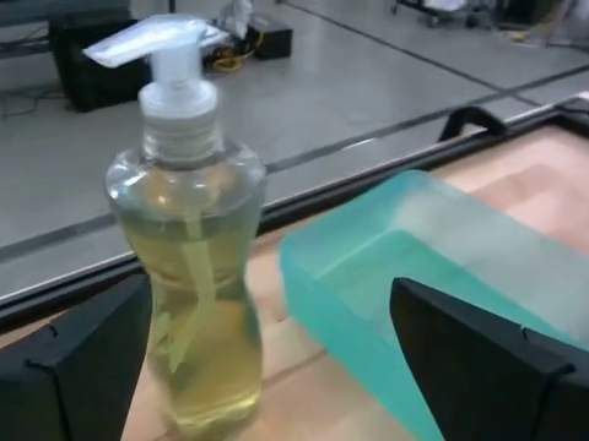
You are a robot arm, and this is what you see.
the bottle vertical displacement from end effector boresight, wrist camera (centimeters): 2 up
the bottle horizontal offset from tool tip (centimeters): 3 left
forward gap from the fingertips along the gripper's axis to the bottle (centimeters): 4
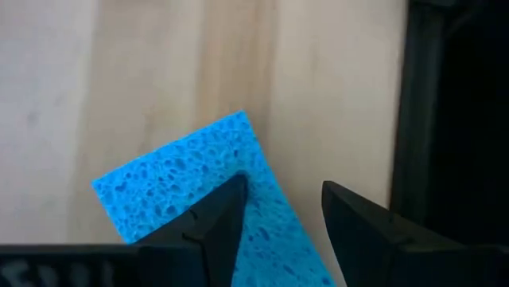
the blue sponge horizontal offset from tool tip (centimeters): 5 left
